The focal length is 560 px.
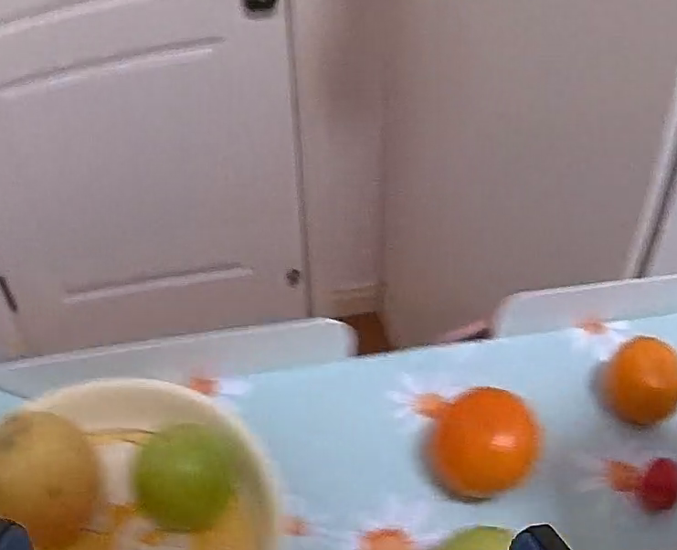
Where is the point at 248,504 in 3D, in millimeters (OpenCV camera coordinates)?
(-44, 113, 260)

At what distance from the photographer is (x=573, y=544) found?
0.268 metres

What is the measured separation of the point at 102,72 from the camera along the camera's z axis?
3.203 feet

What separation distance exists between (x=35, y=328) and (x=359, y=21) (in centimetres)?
106.7

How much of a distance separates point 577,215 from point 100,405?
476 mm

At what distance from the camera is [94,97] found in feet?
3.291

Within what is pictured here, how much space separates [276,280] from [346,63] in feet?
1.736

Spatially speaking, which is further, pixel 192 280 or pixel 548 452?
pixel 192 280

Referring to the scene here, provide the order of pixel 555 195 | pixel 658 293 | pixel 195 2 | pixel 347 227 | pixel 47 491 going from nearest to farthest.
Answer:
pixel 47 491 → pixel 658 293 → pixel 555 195 → pixel 195 2 → pixel 347 227

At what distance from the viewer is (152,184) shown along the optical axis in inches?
44.57

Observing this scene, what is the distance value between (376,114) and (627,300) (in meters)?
0.797

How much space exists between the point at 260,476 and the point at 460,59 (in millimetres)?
657

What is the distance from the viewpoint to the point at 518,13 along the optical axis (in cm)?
56.5

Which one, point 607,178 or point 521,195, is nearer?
point 607,178

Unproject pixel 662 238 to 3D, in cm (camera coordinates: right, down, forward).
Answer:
(29.2, -4.4, 44.6)

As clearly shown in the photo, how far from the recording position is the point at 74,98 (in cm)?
99.5

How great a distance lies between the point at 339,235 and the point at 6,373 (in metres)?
0.975

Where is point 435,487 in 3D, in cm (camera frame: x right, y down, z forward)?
(5.7, 11.8, 30.0)

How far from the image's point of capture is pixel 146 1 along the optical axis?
2.984ft

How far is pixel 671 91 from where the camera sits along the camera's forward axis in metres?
0.378

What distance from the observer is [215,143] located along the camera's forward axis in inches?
43.38

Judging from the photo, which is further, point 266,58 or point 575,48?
point 266,58

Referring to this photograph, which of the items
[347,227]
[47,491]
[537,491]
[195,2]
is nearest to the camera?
[47,491]
